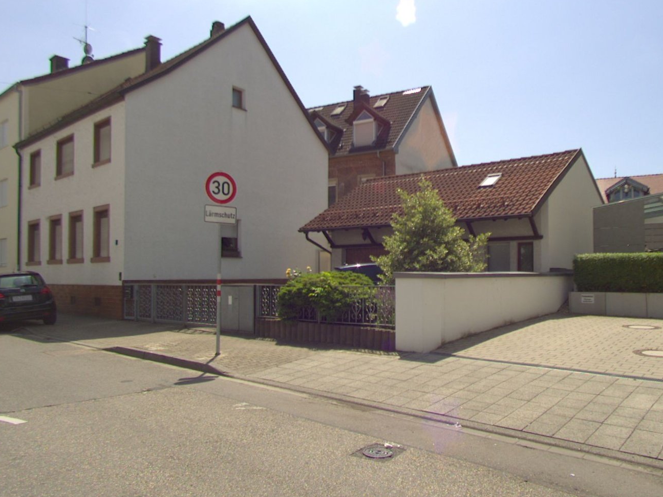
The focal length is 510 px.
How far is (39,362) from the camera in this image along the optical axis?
9377 mm

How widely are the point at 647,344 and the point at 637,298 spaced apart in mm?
4743

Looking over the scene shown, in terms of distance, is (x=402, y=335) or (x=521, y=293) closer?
(x=402, y=335)

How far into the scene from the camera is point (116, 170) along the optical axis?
1705cm

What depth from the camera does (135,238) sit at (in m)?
17.1

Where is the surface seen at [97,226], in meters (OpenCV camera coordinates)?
(-7.92, -0.72, 18.25)

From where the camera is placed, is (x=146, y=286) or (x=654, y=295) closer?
(x=654, y=295)

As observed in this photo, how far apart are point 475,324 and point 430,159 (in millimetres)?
24151

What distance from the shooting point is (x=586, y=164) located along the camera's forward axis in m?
17.3

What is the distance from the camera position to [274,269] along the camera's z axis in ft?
70.6

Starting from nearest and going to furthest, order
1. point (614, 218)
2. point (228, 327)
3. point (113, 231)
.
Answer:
point (228, 327), point (614, 218), point (113, 231)

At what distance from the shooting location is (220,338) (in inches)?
444

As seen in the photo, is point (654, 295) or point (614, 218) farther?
point (614, 218)

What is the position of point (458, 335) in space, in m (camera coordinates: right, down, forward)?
(2.48, 1.63, 9.65)

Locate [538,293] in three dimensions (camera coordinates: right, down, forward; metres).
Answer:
(5.33, 1.12, 12.66)

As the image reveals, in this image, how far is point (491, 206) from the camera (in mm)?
14919

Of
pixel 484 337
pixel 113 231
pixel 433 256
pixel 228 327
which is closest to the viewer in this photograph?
pixel 484 337

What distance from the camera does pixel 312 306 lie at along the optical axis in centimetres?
1068

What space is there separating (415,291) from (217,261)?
12.0 metres

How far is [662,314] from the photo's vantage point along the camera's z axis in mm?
11940

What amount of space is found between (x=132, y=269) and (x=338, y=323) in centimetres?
942

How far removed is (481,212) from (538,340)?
6386 millimetres

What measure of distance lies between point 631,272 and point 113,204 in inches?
612
